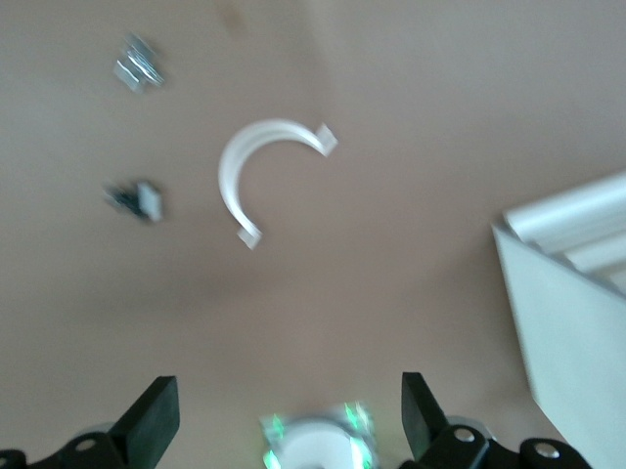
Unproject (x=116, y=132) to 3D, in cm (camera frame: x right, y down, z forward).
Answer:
(-27.2, -14.6, 51.4)

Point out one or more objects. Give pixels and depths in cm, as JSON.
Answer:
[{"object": "white drawer cabinet", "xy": [567, 293], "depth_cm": 42.5}]

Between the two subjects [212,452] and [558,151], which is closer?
[558,151]

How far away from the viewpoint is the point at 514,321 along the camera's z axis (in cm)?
62.5

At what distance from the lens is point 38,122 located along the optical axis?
50.7cm

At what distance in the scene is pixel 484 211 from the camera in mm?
567

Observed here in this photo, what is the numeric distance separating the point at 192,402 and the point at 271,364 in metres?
0.156

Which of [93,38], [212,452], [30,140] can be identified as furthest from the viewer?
[212,452]

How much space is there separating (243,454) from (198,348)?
235 millimetres

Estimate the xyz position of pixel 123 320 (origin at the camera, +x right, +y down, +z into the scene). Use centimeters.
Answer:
(-30.5, 13.1, 59.8)

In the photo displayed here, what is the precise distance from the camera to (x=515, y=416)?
0.685 meters

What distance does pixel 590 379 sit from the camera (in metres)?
0.443

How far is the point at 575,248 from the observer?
500mm

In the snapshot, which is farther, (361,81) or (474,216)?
(474,216)

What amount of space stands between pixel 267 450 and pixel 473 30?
0.751 metres

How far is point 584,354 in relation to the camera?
0.434 metres

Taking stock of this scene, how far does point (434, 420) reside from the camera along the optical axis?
114 mm

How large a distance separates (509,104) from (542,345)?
34.9 centimetres
